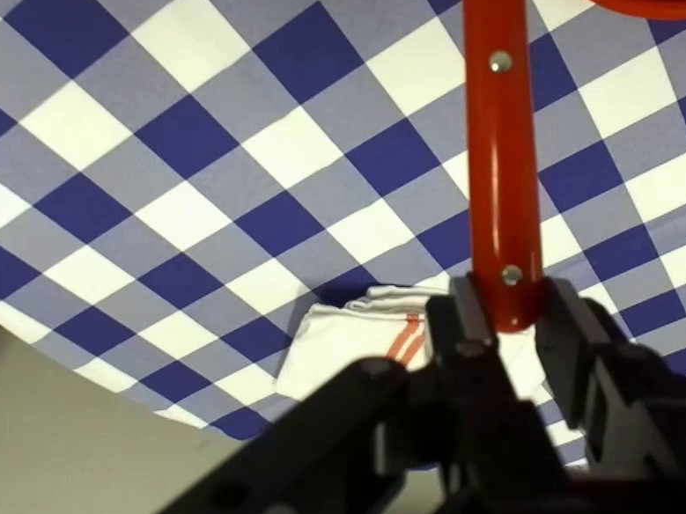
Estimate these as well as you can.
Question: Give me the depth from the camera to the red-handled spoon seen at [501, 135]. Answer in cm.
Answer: approx. 15.6 centimetres

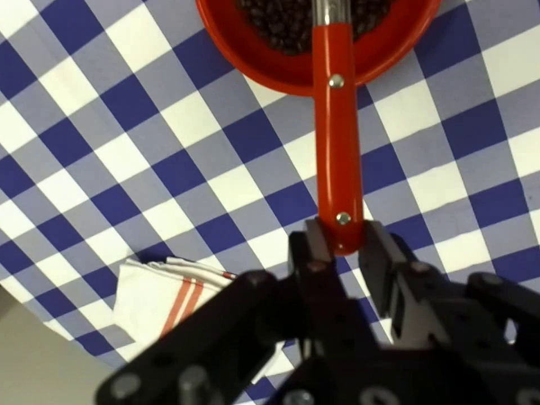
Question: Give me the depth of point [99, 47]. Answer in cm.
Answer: approx. 35.7 centimetres

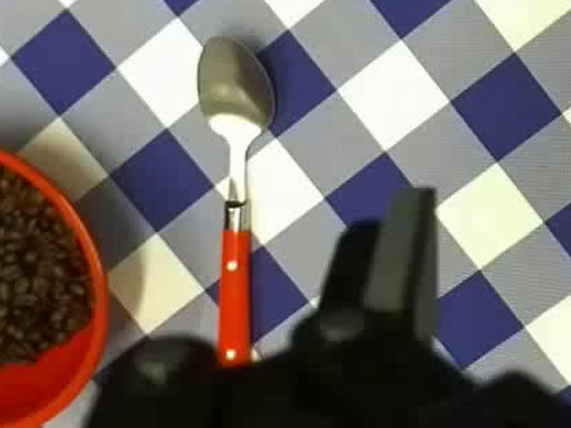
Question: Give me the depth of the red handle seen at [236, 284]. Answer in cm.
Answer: approx. 55.7 centimetres

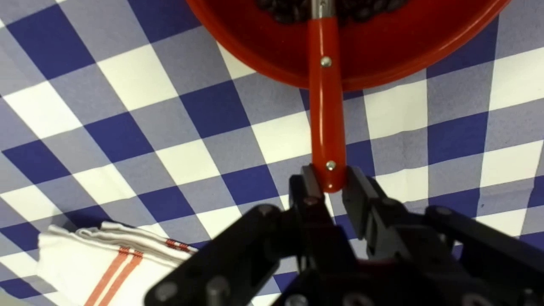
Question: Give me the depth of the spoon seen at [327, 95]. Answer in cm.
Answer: approx. 15.8 centimetres

